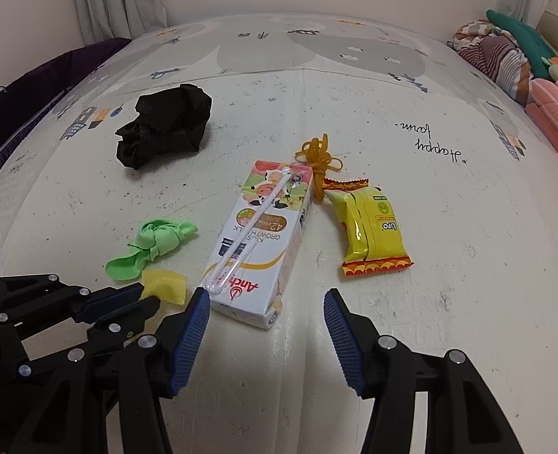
Estimate the distance that separates pixel [183, 253] and pixel [473, 208]. Measure in centimetres. Just the number.
31.4
What's the distance from my viewpoint to pixel [302, 101], in centimetres? Just the number.
31.9
Need the farther of pixel [303, 37] and pixel [280, 78] from the camera.
pixel [303, 37]
Measure how much further back pixel [473, 208] is relative to pixel [242, 256]. Measure in centimetres. Just the number.
7.3
Taking depth into account, what's the distance between pixel [280, 78] and pixel [303, 37], in centimetres? Just the number.
33.7
As seen in the photo, which lies farther from the camera: pixel [183, 253] or pixel [229, 117]?
pixel [229, 117]
